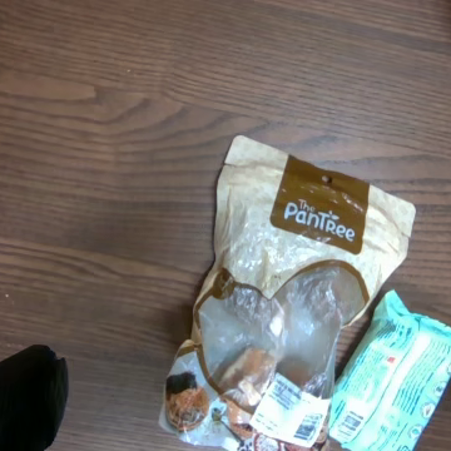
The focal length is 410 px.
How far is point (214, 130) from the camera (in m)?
0.31
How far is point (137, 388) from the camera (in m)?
0.31
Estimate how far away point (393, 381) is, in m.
0.30
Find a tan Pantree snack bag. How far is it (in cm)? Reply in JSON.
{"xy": [313, 229], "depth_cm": 28.5}
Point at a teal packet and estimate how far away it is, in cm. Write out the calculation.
Position in the image: (395, 377)
Endpoints: (350, 359), (436, 405)
Size in the image = sqrt((436 - 350)^2 + (405 - 359)^2) = 98 px
True size: about 7.4 cm
Distance from the camera = focal length * true size / size in the image = 410 * 7.4 / 98 = 31.0 cm
